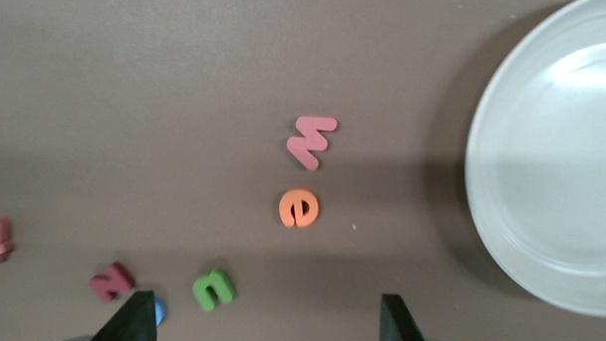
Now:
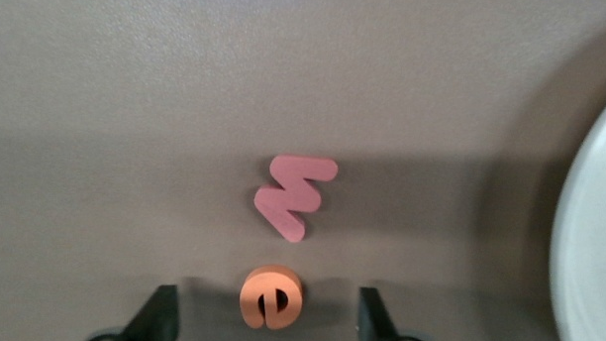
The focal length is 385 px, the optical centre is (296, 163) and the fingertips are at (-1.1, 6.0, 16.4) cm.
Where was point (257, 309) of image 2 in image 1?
[290, 214]
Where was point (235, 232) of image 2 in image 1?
[275, 166]
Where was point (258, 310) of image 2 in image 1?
[291, 214]
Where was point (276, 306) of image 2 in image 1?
[302, 212]
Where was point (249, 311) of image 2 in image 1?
[285, 215]
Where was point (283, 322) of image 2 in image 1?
[307, 222]
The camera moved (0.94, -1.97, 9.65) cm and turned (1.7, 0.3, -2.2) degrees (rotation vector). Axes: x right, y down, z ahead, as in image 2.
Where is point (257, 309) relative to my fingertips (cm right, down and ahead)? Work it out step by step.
Match in image 1: (290, 214)
Lens distortion: small
With the camera's turn undone = (290, 214) rotated by (-1.7, -0.3, 2.2) degrees = (286, 225)
Shift in y = 225 - 309 = -84 px
Pixels from centre = 225 - 163 = 62 px
Depth = (focal length * move down - pixels from centre * move ahead) / shift = (385 * (-1.97) - 62 * 9.65) / (-84) = (-758.45 - 598.3) / (-84) = -1356.75 / (-84) = 16.2 cm
Right of the camera = (x - centre x) * depth / focal length = (257 - 296) * 16.2 / 385 = -1.6 cm
Down from the camera = (y - centre y) * depth / focal length = (309 - 163) * 16.2 / 385 = 6.1 cm
From the fingertips = (right, down, depth) - fingertips = (-1.6, 6.1, 16.2) - (-1.1, 6.0, 16.4) = (-0.5, 0.1, -0.2) cm
Between the fingers? yes
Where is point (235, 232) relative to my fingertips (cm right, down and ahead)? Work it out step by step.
Match in image 1: (275, 166)
Lens distortion: small
With the camera's turn undone = (275, 166) rotated by (-1.7, -0.3, 2.2) degrees = (273, 177)
Shift in y = 177 - 232 = -55 px
Pixels from centre = 177 - 163 = 14 px
Depth = (focal length * move down - pixels from centre * move ahead) / shift = (385 * (-1.97) - 14 * 9.65) / (-55) = (-758.45 - 135.1) / (-55) = -893.55 / (-55) = 16.2 cm
Right of the camera = (x - centre x) * depth / focal length = (235 - 296) * 16.2 / 385 = -2.6 cm
Down from the camera = (y - centre y) * depth / focal length = (232 - 163) * 16.2 / 385 = 2.9 cm
From the fingertips = (right, down, depth) - fingertips = (-2.6, 2.9, 16.2) - (-1.1, 6.0, 16.4) = (-1.5, -3.1, -0.2) cm
Between the fingers? no
